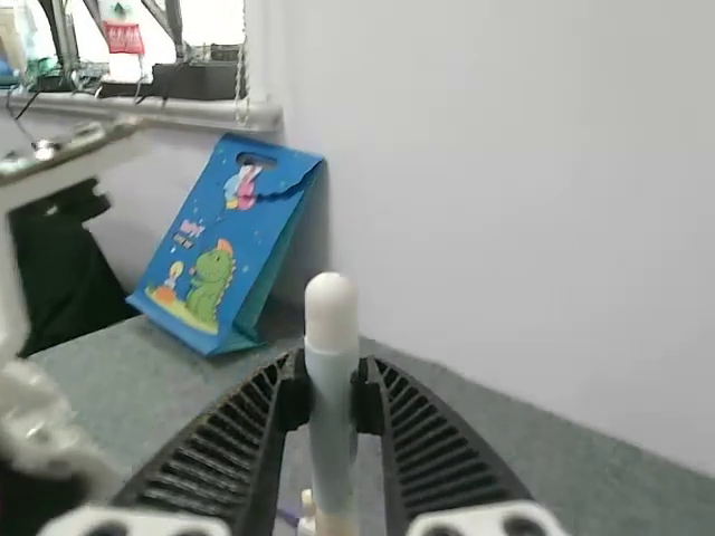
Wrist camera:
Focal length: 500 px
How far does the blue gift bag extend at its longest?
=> 25.7 cm.
